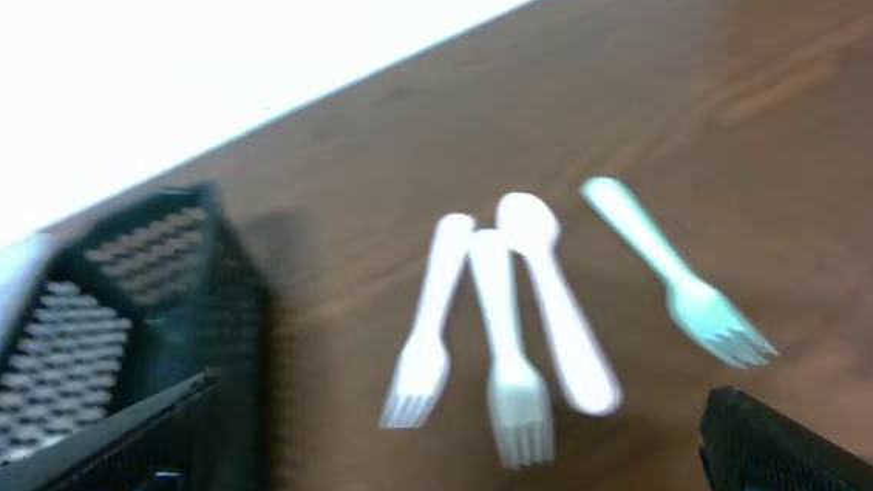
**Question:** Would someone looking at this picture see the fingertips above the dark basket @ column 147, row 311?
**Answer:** No

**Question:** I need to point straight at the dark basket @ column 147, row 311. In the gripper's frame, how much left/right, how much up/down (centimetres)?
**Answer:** Left 23.7 cm / down 13.3 cm

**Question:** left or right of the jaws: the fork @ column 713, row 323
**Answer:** Right

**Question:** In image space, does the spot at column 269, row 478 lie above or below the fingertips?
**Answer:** Below

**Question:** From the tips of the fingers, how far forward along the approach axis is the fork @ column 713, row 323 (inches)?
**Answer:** Approx. 5.4 in

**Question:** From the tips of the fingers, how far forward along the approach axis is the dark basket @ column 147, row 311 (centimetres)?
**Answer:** Approx. 24.0 cm

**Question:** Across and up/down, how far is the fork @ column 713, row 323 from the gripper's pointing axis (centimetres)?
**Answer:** Right 12.3 cm / down 7.1 cm

